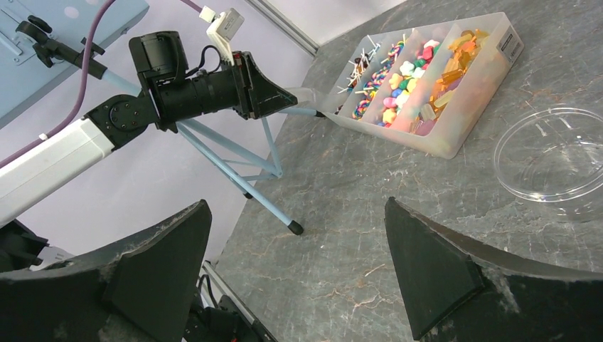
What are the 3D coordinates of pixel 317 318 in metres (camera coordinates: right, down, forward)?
(0.025, 0.206, 0.434)

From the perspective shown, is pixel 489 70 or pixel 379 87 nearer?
pixel 489 70

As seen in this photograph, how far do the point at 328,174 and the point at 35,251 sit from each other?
461 mm

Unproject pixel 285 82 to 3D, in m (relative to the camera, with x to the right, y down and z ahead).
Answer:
(-0.045, -0.276, 0.945)

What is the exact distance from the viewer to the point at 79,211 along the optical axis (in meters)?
0.700

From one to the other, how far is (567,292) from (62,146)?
18.80 inches

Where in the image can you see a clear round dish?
(555, 153)

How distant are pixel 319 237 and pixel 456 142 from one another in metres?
0.257

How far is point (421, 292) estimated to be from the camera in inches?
4.10

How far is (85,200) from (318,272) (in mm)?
579

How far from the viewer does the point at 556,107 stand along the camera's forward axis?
0.311m

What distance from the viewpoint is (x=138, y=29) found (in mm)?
747

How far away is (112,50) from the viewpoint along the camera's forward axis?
2.352 feet

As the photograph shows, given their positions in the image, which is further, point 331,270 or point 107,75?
point 107,75

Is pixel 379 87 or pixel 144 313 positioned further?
pixel 379 87

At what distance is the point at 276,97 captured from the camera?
0.494 meters

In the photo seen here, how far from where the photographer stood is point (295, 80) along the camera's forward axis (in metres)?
0.953

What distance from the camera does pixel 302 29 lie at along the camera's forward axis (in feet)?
3.068
